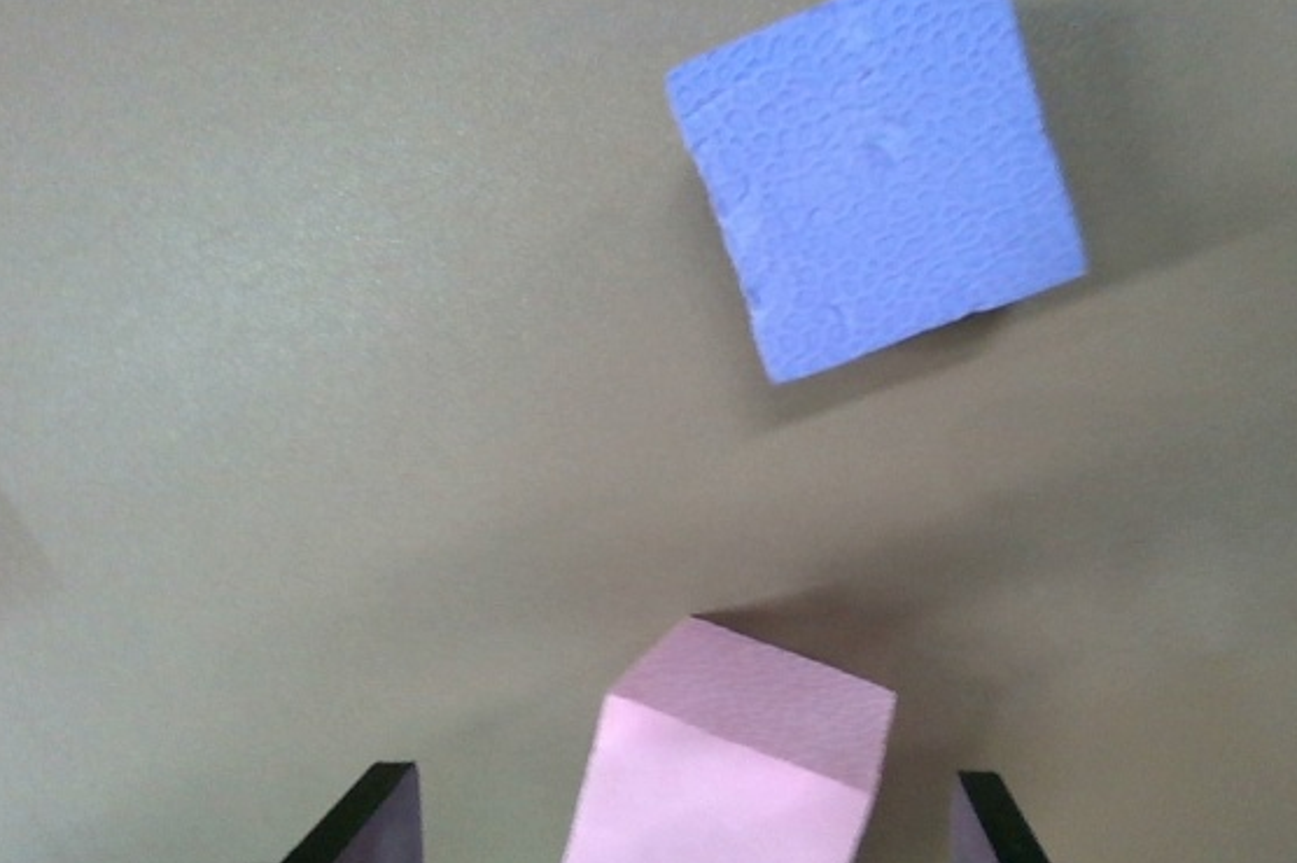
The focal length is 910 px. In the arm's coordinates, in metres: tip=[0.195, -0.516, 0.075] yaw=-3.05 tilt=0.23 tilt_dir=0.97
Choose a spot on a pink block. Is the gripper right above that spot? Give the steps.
Pink block: pixel (728, 836)
Spot straight below the gripper: (711, 745)
Gap right in the image ≈ 0.004 m
Gap up in the image ≈ -0.017 m
Image right, in the arm's axes = (cos(yaw), sin(yaw)) = (cos(-3.05), sin(-3.05)) = (-0.996, -0.091)
Image up, in the arm's axes = (-sin(yaw), cos(yaw)) = (0.091, -0.996)
Move = gap right × image right + gap up × image up = 0.004 × (-0.996, -0.091) + (-0.017) × (0.091, -0.996) = (-0.006, 0.017) m
Goal = tip + move = (0.195, -0.516) + (-0.006, 0.017) = (0.189, -0.499) m
Length of the move = √((-0.006)² + 0.017²) = 0.018 m
Lined up (within 0.02 m)? 0.018 < 0.02, so yes
